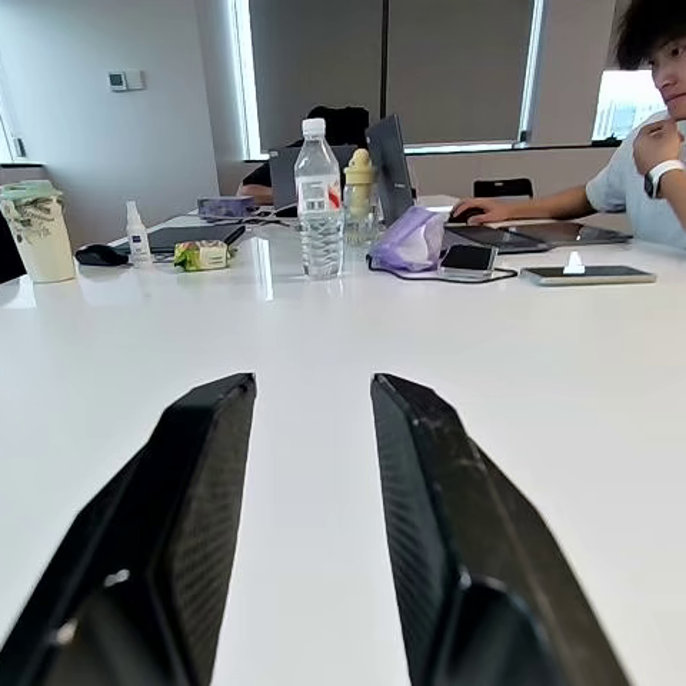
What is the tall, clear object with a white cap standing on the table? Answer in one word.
Bottle
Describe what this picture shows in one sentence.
Two black gripper fingers reach over a shiny white table holding drinks, laptops and other small items, with people sitting around it in an office.
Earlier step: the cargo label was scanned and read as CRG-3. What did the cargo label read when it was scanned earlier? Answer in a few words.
It read CRG-3.
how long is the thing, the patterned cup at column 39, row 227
Around 15 cm.
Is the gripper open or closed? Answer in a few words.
The gripper is open.
